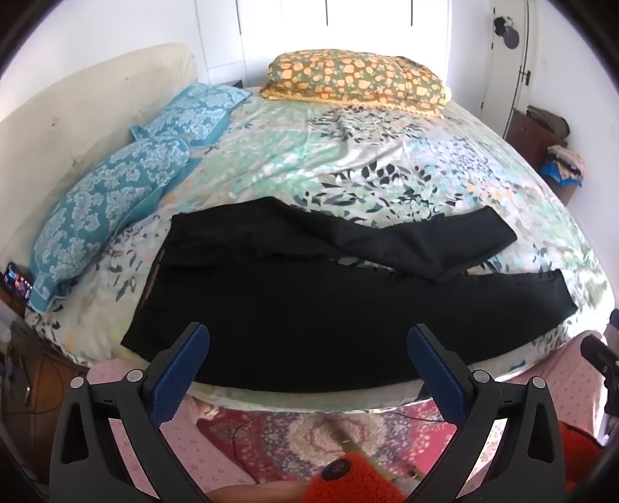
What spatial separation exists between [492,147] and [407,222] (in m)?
0.771

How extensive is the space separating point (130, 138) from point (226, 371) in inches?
40.26

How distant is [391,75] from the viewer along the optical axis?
827 millimetres

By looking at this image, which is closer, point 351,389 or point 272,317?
point 351,389

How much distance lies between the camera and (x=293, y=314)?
349 mm

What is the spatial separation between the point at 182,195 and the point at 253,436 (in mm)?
749

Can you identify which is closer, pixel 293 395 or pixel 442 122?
pixel 293 395

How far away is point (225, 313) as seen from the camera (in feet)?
1.158

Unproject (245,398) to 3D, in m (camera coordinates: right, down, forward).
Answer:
(-0.086, 0.203, 0.289)

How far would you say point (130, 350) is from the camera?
31.1 cm

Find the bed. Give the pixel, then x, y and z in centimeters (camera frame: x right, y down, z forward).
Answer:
(348, 155), at (12.7, -30.4, 67.0)

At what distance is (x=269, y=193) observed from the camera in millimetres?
578

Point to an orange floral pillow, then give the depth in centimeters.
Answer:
(356, 81), 87.7 centimeters

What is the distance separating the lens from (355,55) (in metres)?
0.855

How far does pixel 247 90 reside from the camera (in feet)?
4.028

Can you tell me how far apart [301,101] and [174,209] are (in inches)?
36.16

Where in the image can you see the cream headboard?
[77, 108]

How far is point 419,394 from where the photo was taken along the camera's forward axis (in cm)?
27.2

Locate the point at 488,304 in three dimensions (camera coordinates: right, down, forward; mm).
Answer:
(323, 86, 327)
